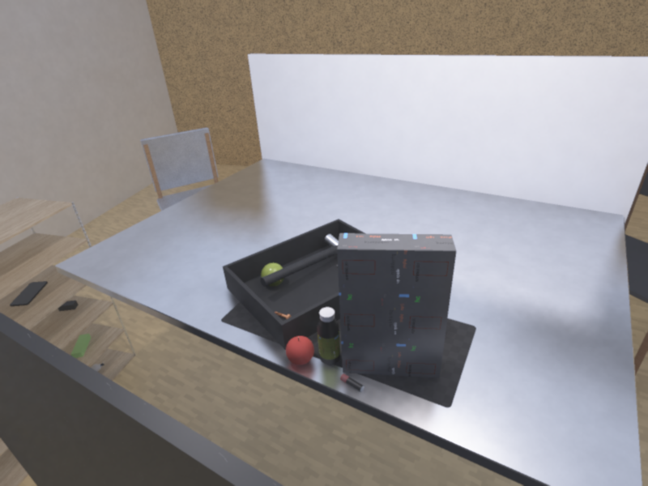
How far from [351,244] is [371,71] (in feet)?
3.590

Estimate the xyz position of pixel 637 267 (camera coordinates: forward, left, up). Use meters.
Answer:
(1.733, -1.344, -0.106)

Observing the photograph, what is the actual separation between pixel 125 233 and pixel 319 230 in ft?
2.349

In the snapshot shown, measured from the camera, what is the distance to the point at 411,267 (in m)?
0.688

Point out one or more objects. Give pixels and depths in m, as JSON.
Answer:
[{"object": "box", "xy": [394, 302], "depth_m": 0.730}, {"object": "bottle", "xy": [328, 337], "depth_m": 0.823}, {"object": "hammer", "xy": [303, 263], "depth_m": 1.102}, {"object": "battery", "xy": [351, 382], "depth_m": 0.804}]

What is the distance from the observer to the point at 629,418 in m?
0.720

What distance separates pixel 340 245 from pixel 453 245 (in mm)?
188

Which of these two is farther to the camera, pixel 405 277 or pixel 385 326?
pixel 385 326

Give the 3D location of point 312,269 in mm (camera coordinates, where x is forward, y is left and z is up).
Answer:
(1170, 34, -76)

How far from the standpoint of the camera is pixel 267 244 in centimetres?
131.3

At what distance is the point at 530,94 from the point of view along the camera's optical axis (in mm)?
1322

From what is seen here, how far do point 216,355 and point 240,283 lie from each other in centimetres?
119.6

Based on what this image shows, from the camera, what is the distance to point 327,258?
3.982 feet

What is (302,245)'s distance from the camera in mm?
1214

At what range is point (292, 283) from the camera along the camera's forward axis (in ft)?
3.658

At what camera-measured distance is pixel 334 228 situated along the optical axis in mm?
1268

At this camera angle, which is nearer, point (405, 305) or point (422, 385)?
point (405, 305)

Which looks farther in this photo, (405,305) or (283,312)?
(283,312)
